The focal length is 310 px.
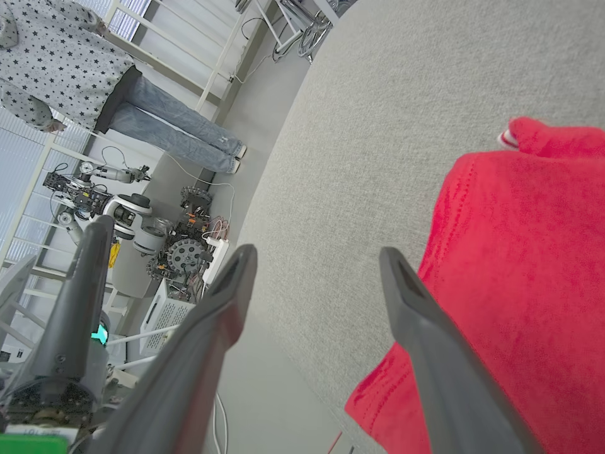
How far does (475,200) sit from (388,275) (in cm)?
8.5

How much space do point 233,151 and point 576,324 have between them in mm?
1904

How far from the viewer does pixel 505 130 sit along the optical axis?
0.168m

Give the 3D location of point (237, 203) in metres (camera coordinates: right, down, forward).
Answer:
(-0.367, -0.131, 1.753)

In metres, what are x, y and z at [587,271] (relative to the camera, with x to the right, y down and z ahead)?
(0.109, 0.017, 0.114)

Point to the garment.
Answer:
[566,252]

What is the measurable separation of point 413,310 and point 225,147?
1.899 metres

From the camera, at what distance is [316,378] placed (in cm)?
24.8

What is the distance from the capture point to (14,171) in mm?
2308

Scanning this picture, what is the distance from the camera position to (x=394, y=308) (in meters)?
0.088

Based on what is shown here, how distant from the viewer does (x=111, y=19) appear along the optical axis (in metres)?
2.291

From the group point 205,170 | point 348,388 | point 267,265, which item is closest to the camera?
point 348,388

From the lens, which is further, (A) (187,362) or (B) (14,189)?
(B) (14,189)

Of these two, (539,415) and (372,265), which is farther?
(372,265)

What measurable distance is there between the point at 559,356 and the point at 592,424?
0.075 feet

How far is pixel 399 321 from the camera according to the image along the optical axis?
85 mm

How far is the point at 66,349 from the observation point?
17.2cm

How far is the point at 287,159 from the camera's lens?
0.425 metres
